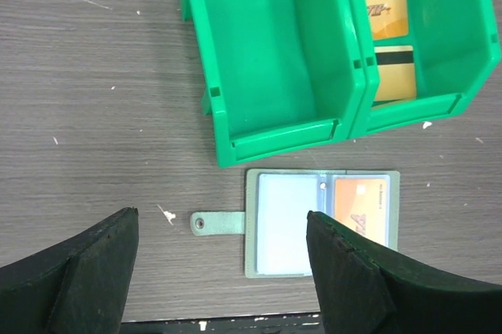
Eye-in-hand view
- Can you tell me the distance from the gripper's fingers to the tan credit card at (361, 194)?
- 23.8 centimeters
